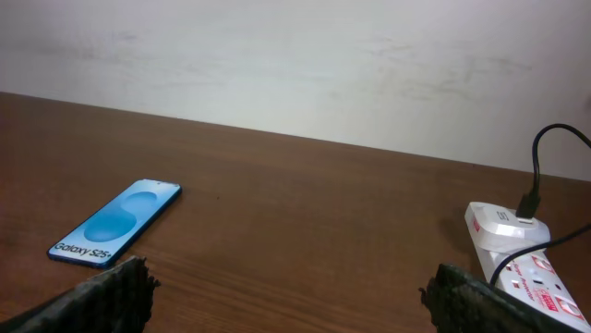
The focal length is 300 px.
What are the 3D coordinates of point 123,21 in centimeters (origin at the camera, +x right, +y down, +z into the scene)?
(-36.2, -30.7, 63.3)

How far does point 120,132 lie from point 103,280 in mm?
630

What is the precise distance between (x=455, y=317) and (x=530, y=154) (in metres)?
0.614

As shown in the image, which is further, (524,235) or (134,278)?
(524,235)

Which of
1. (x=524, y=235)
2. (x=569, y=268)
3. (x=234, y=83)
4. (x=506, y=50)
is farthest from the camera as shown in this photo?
(x=234, y=83)

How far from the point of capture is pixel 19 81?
78.6cm

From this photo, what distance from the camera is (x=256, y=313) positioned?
27.4cm

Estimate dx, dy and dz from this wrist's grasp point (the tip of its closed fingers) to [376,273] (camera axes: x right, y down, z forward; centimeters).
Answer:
(9.0, 8.1, 22.8)

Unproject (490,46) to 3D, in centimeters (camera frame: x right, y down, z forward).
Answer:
(32.6, -19.6, 48.9)

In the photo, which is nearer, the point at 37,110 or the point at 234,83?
the point at 234,83

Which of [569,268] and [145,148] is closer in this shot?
[569,268]

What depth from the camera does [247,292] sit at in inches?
11.53

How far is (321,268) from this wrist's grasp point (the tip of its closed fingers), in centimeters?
24.4

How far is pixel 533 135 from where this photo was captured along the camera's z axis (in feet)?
1.746

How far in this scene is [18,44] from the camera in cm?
73.1

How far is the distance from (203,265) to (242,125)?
16.06 inches

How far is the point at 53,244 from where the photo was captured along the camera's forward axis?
33.4cm

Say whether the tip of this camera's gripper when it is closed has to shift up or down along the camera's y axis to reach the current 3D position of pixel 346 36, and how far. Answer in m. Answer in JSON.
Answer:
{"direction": "up", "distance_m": 0.267}

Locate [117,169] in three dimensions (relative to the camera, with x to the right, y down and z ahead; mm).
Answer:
(-286, 7, 487)

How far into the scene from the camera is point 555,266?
34.4 cm

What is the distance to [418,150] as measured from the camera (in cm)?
59.8

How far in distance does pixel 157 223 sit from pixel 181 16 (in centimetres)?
43.5

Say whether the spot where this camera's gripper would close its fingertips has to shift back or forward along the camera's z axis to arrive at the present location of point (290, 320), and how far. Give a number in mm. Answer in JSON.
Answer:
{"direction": "forward", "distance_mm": 175}

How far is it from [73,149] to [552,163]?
2.880 ft

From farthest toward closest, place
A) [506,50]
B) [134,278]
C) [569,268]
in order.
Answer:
[506,50]
[569,268]
[134,278]

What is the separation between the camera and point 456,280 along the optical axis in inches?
3.22

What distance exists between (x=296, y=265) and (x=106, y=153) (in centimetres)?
41.8
